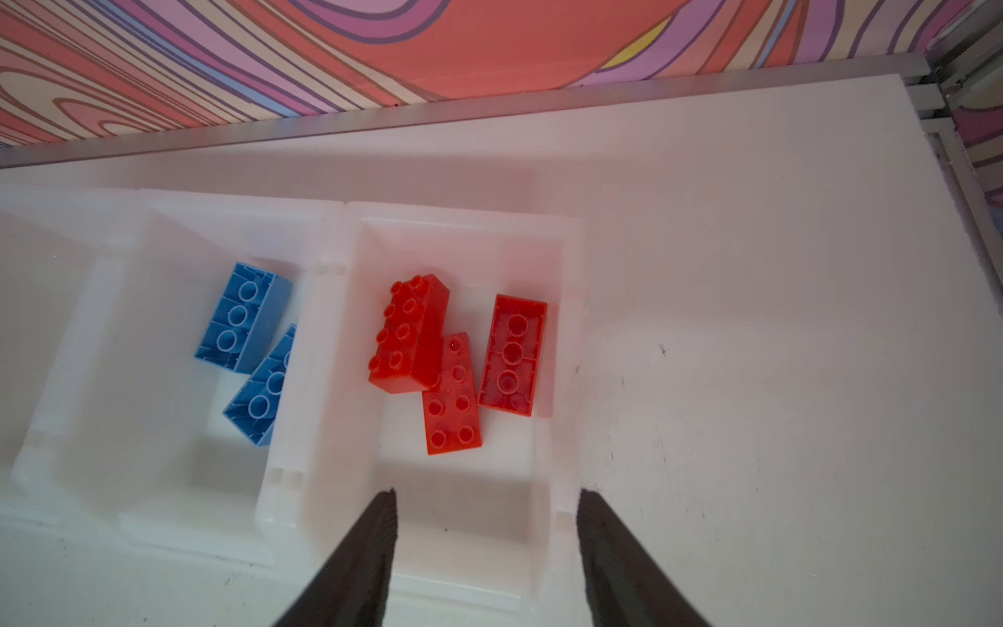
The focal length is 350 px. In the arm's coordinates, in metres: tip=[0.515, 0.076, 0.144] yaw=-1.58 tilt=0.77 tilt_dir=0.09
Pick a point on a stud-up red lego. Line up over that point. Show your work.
Stud-up red lego: pixel (405, 364)
Spot straight below the gripper: (498, 464)
Gap right in the image ≈ -0.047 m
Gap up in the image ≈ 0.052 m
Image right, in the arm's axes = (cos(yaw), sin(yaw)) = (cos(-1.58), sin(-1.58)) = (-0.009, -1.000)
Image up, in the arm's axes = (-sin(yaw), cos(yaw)) = (1.000, -0.009)
Move = gap right × image right + gap up × image up = -0.047 × (-0.009, -1.000) + 0.052 × (1.000, -0.009) = (0.052, 0.047) m
New position = tip + move = (0.515, 0.076) + (0.052, 0.047) = (0.567, 0.123) m
Distance to move = √(0.052² + 0.047²) = 0.070 m
Lined up before the move (within 0.02 m)? 0.070 ≥ 0.02, so no
